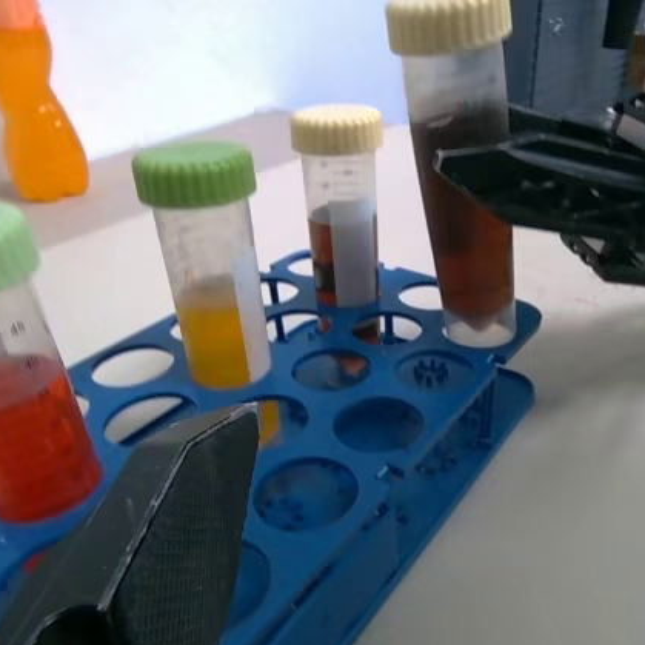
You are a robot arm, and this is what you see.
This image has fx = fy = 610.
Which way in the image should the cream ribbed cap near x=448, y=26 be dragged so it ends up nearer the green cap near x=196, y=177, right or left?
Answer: left
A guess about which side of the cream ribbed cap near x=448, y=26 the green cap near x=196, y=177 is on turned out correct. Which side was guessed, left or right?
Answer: left
